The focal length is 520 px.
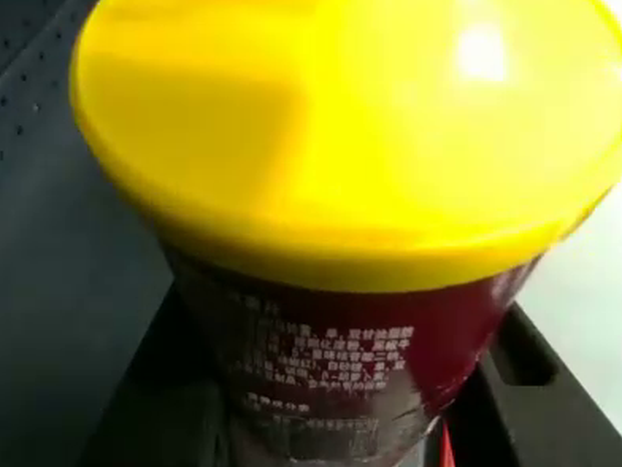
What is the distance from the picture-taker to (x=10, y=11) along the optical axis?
327mm

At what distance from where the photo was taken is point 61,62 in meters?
0.381

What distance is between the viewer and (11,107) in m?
0.335

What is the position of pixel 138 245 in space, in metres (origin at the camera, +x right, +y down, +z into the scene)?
(-0.101, 0.008, 0.304)

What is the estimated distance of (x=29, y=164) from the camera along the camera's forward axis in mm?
344

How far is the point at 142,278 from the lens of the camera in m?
0.290

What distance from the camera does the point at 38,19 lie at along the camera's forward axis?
1.159 feet

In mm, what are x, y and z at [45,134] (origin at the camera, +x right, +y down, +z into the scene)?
(-187, -69, 364)

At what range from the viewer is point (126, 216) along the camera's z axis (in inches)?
12.52

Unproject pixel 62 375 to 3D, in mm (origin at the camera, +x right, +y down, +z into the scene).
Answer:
(-122, 70, 251)

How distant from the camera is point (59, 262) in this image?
29.3cm

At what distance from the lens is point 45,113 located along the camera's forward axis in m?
0.367
